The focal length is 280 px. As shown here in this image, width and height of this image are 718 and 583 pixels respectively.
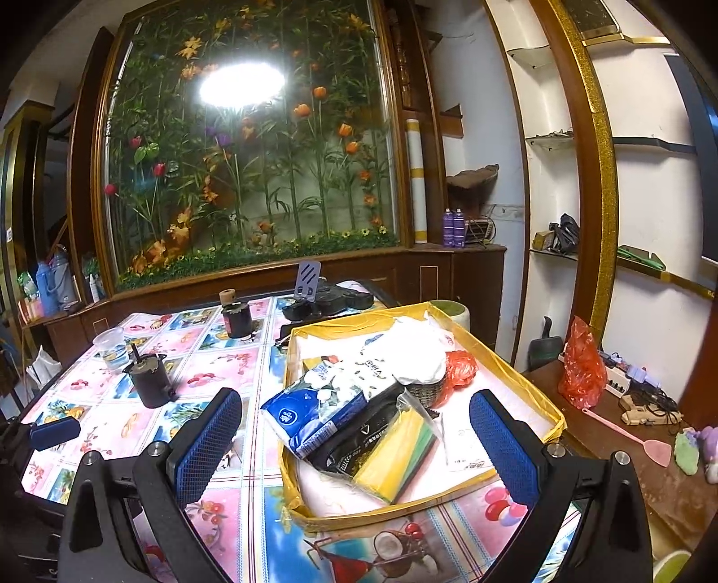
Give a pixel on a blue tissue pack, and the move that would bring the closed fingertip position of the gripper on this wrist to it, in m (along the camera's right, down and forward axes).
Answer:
(314,413), offset (-0.031, 0.043, 0.072)

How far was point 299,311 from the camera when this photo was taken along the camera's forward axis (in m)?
0.579

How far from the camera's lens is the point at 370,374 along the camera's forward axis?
10.42 inches

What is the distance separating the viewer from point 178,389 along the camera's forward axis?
34.7 cm

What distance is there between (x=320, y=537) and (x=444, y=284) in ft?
4.895

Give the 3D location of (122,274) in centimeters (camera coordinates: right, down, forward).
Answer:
(-140.1, -21.5, 122.4)

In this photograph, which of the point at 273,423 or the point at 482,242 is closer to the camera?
the point at 273,423

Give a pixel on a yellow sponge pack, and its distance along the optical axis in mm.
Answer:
(395, 458), 182 mm

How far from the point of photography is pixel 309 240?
58.17 inches

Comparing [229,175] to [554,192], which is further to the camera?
[229,175]

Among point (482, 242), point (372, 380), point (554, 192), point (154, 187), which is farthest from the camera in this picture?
point (482, 242)

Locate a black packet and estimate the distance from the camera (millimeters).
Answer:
[364, 437], 218 millimeters

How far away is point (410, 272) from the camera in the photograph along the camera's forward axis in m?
1.578

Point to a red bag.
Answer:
(460, 368)

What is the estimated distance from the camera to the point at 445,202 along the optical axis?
148.4cm

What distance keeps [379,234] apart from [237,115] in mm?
1070

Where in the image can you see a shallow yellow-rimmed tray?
(513, 376)

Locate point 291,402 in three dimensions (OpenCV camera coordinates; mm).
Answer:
(-51, 76, 213)

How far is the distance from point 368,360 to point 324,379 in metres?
0.067

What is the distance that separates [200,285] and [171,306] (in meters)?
0.227

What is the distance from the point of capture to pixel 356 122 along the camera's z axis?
1.317 metres

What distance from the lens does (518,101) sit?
2.646 ft
